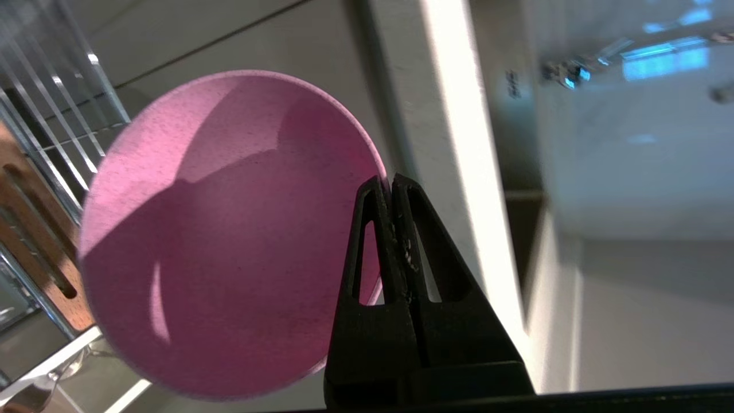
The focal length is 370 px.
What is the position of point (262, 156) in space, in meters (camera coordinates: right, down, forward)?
(-0.052, -0.026, 0.184)

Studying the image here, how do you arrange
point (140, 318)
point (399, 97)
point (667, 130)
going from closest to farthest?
point (140, 318), point (399, 97), point (667, 130)

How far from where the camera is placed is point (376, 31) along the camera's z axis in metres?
0.286

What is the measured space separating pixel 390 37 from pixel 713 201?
68.3 cm

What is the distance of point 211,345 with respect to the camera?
0.544ft

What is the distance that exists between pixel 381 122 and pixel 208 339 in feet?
0.743

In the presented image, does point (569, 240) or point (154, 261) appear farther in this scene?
point (569, 240)

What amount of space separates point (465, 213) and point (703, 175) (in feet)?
1.826

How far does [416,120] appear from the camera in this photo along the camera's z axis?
0.995 ft

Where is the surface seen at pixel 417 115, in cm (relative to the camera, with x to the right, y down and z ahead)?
(4.0, -7.6, 30.1)

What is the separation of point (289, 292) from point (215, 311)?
36 millimetres

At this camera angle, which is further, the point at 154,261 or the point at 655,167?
the point at 655,167

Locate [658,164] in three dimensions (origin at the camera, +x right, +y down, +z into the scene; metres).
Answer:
(0.507, -0.078, 0.641)

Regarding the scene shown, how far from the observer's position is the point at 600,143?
67.0cm

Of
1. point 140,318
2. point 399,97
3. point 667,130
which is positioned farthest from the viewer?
point 667,130

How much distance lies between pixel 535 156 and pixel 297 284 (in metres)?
0.689

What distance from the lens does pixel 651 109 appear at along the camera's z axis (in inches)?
23.61

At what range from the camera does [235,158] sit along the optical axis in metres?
0.184

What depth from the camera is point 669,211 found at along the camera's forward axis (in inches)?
26.66

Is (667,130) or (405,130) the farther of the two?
(667,130)

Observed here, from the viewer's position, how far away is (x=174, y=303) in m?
0.174

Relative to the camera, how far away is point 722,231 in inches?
25.66

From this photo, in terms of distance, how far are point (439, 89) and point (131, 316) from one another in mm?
243
